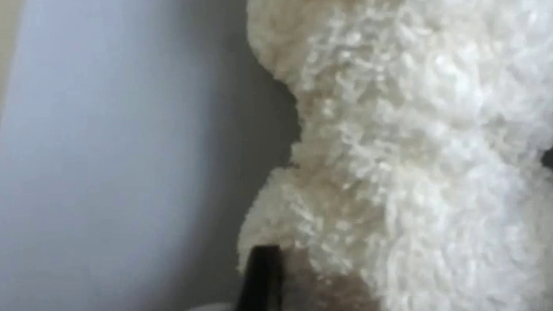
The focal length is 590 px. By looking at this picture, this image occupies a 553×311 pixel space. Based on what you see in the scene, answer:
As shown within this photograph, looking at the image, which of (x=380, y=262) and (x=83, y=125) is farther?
(x=83, y=125)

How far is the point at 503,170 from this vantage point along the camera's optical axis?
138 millimetres

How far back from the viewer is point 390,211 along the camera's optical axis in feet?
0.44

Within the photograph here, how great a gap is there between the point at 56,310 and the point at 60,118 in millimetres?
70

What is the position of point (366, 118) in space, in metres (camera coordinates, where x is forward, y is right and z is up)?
(0.139, 0.021, 0.009)

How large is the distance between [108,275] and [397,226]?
0.400ft

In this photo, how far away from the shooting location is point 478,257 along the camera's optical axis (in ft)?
0.44

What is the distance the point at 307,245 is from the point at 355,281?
0.02 m

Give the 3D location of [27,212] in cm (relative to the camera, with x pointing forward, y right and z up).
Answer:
(21.1, -8.6, -2.0)

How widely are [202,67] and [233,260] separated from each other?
6.8 centimetres

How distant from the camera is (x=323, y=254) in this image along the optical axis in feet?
0.46

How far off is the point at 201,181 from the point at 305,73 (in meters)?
0.07

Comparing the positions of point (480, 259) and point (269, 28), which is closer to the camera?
point (480, 259)

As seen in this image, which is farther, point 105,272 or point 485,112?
point 105,272

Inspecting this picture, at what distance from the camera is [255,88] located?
201 millimetres

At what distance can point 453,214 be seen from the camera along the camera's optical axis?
13.4cm

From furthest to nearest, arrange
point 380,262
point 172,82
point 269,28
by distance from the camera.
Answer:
point 172,82, point 269,28, point 380,262

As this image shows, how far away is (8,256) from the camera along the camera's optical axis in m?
0.21

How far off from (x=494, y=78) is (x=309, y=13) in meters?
0.05

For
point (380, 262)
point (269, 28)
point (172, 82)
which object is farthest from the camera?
point (172, 82)

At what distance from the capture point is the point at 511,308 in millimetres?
137

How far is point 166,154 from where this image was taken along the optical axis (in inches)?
8.11

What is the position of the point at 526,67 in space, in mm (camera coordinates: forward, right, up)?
(134, 58, 20)
